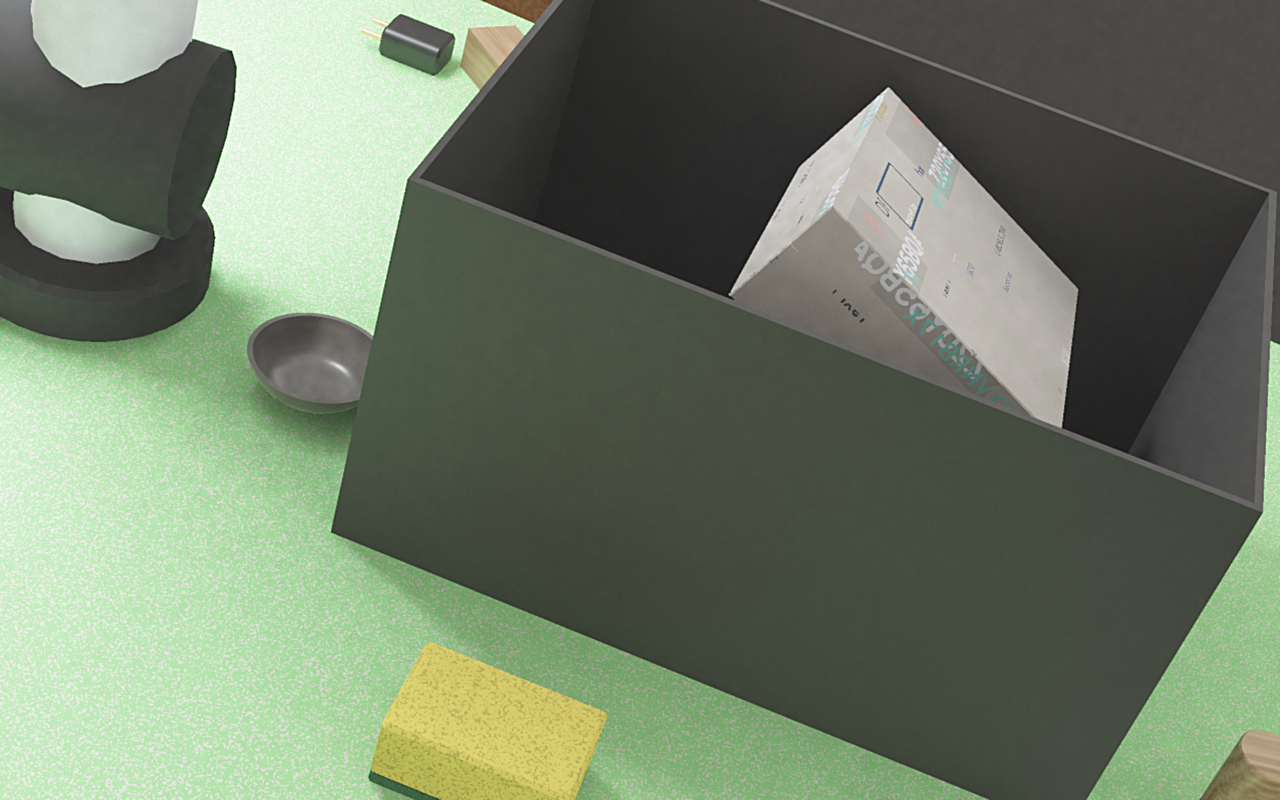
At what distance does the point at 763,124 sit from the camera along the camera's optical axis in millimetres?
1139

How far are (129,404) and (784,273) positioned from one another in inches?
14.24

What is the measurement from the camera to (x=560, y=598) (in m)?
0.983

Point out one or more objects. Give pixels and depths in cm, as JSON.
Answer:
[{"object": "box", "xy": [915, 266], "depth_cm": 93.9}, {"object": "bowl", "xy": [311, 360], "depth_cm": 109.8}]

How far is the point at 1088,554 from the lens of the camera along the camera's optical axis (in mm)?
878

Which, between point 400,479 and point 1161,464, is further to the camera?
point 1161,464

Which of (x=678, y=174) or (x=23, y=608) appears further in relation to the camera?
(x=678, y=174)

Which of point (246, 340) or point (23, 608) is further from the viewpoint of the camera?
point (246, 340)

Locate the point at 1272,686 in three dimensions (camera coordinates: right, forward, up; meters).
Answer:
(0.355, 1.100, -0.161)

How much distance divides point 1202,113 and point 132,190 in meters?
2.983

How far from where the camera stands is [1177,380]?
3.695 feet

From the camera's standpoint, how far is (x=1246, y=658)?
1113 millimetres

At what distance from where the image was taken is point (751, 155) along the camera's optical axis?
3.781 ft

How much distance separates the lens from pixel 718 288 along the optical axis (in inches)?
47.63

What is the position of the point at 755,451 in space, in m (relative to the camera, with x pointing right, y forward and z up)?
(0.053, 0.898, -0.024)

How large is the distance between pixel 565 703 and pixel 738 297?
21.0cm

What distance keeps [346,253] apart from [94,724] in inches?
15.76

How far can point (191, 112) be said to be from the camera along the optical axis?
1006mm
